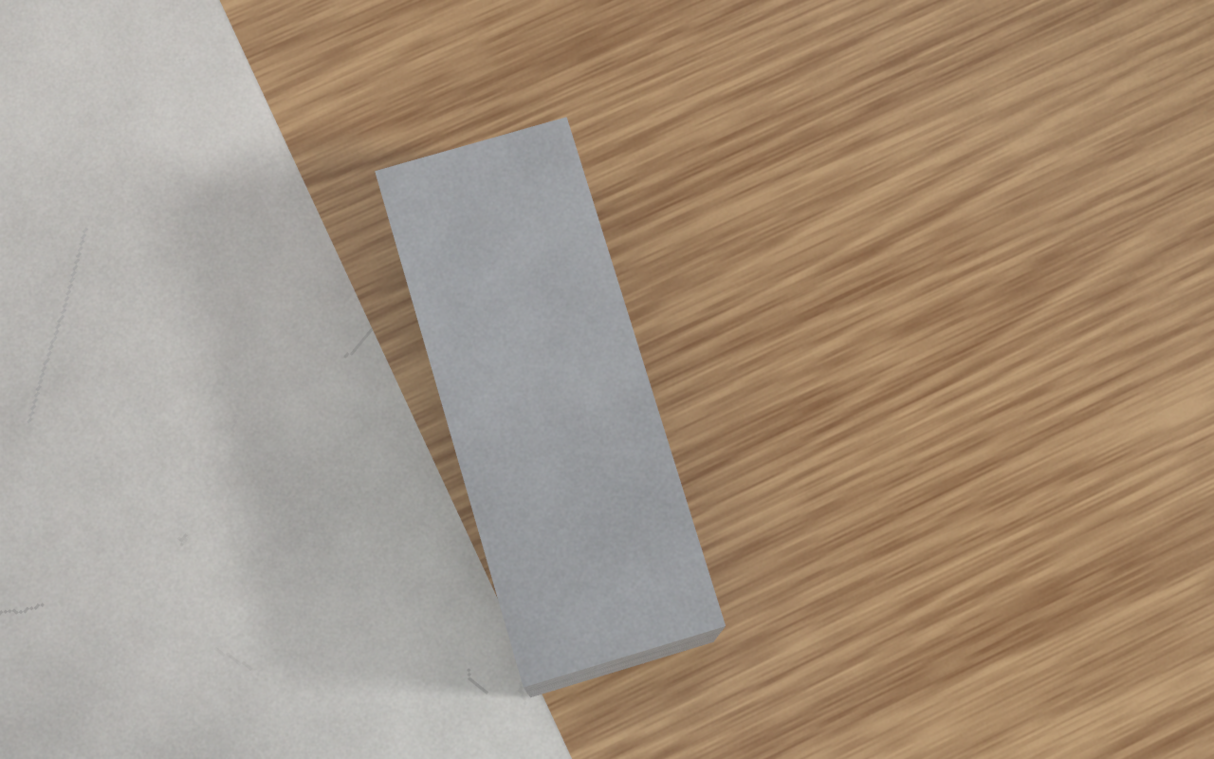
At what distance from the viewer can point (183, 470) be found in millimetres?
390

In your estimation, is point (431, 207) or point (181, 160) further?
point (181, 160)

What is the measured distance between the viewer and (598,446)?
35.4 cm

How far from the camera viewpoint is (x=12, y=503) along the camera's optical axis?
0.39 metres

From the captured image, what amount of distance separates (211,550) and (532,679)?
8.2 cm

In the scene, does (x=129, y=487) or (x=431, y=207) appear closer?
(x=431, y=207)

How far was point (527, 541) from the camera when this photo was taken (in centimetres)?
35.0

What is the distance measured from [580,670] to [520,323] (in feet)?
0.22

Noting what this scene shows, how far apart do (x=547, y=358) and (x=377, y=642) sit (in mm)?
72

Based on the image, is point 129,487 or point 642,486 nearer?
point 642,486

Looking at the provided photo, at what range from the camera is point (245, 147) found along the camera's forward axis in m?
0.41

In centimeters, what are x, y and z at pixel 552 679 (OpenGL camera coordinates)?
(-1.0, -5.5, -34.8)

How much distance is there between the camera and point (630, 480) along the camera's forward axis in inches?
13.87

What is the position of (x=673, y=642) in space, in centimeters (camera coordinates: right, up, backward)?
(1.2, -4.8, -34.9)

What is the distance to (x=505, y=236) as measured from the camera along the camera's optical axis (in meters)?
0.36

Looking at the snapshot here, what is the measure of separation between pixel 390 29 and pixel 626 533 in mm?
131

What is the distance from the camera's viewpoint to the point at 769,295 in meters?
0.40

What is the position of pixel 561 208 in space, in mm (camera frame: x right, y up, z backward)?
(-9, 33, -364)

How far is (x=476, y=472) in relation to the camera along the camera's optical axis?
0.35 metres

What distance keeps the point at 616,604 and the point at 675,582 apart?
0.01m
